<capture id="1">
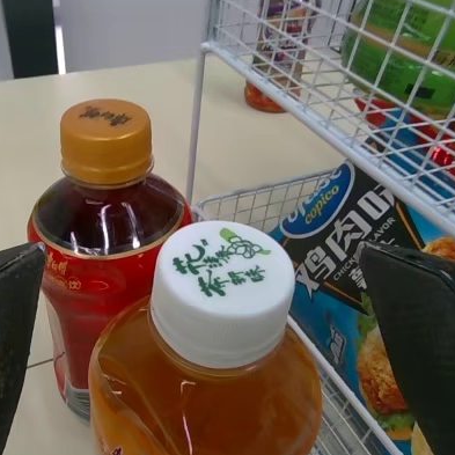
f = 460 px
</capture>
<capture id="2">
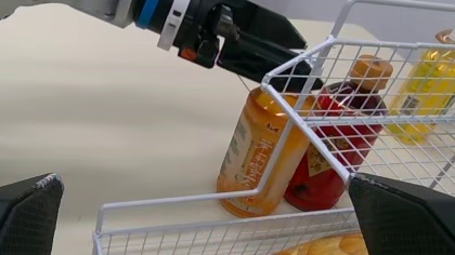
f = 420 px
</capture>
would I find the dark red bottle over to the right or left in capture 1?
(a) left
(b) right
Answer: (a) left
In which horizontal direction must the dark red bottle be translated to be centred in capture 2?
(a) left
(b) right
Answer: (a) left
